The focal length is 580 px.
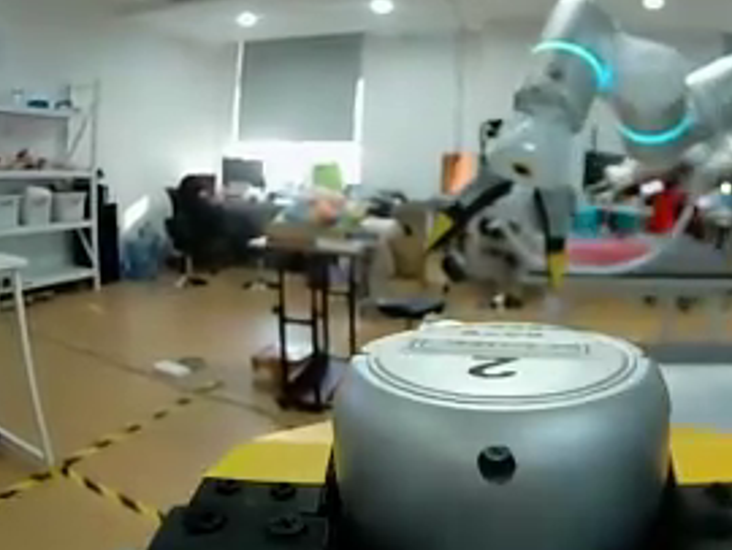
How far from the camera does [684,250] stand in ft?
6.074

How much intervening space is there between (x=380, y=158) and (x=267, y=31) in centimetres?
176.5

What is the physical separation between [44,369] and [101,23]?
3.373m

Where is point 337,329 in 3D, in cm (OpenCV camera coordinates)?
(-17.7, 32.7, 347.0)

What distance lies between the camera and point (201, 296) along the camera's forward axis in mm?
4565

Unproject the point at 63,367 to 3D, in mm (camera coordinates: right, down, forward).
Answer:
(-1674, 549, 2818)

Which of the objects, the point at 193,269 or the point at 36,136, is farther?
the point at 193,269

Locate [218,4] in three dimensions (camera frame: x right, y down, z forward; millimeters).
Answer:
(-1420, -2288, 4588)

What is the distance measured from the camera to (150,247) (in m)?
5.422

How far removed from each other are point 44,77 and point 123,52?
0.948 m

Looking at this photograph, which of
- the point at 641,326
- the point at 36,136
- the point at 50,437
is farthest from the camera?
the point at 36,136

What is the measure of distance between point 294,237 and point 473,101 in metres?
3.040

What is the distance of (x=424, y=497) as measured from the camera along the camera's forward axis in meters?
0.078

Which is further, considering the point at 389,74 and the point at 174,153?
the point at 174,153

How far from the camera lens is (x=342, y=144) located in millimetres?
5268

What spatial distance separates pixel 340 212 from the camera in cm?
247.5

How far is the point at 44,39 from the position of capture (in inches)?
159.98

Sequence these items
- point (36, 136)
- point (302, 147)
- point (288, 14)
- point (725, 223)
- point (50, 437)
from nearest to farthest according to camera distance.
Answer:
1. point (50, 437)
2. point (725, 223)
3. point (36, 136)
4. point (288, 14)
5. point (302, 147)

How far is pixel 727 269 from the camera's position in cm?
156.3

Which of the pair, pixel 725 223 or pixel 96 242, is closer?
pixel 725 223

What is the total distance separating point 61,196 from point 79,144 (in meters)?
0.576

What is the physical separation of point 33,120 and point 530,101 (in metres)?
4.856

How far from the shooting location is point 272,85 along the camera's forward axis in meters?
5.486
